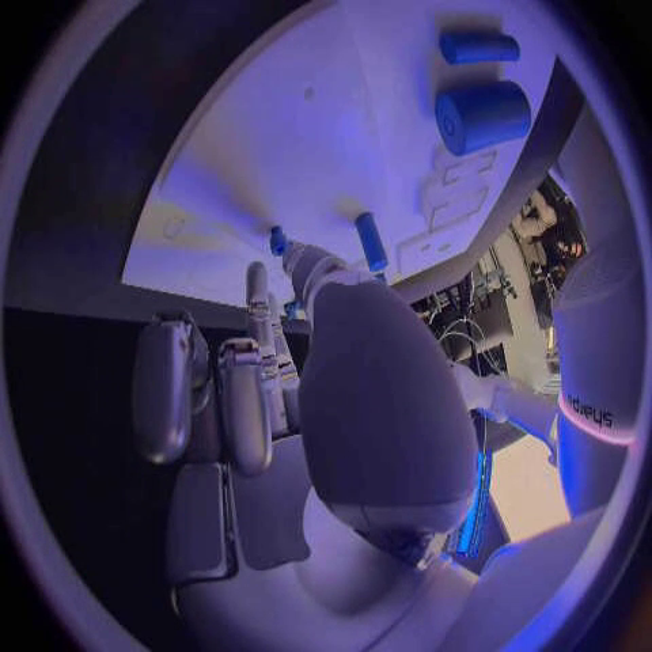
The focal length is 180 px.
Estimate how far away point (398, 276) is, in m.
0.340
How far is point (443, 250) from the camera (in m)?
0.265
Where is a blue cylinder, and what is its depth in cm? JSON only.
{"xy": [374, 251], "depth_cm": 12.8}
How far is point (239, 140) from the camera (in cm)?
6.9
